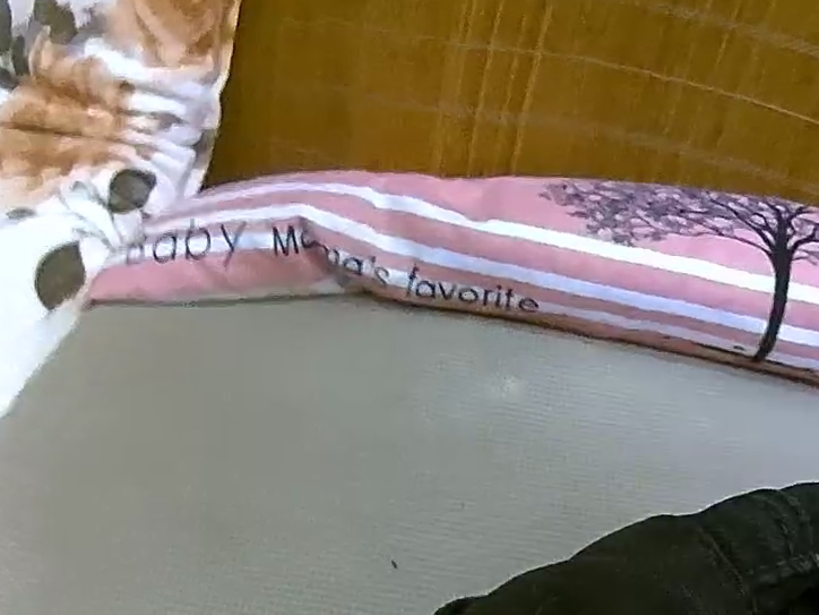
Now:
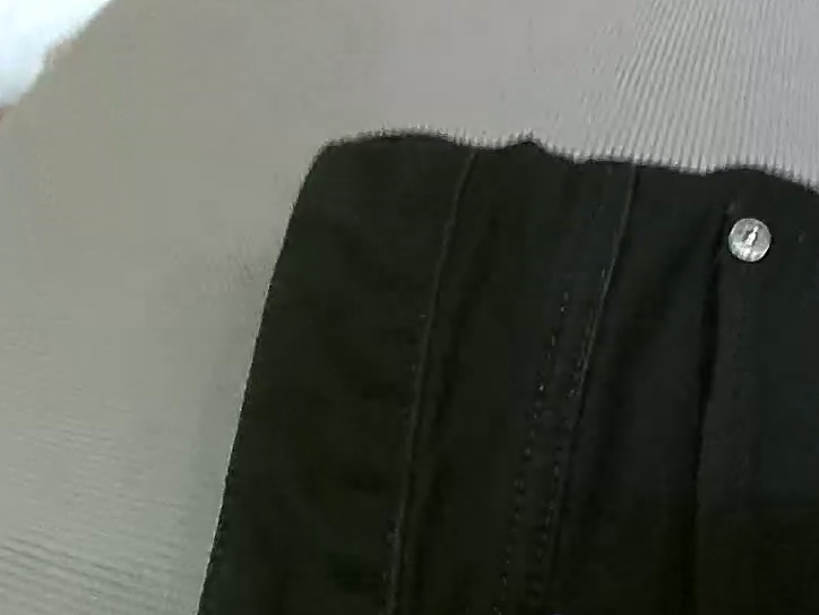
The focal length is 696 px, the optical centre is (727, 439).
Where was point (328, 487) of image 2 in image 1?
out of view
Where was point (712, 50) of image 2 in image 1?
out of view
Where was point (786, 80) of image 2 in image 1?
out of view
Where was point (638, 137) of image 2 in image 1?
out of view
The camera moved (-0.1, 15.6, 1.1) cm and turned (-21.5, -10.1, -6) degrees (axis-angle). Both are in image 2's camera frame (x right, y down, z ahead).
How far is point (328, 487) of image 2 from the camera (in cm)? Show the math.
In image 1: out of view, so can't triangulate
Estimated depth ~ 12.8 cm
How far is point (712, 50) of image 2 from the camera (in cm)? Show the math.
In image 1: out of view, so can't triangulate
Estimated depth ~ 24.6 cm
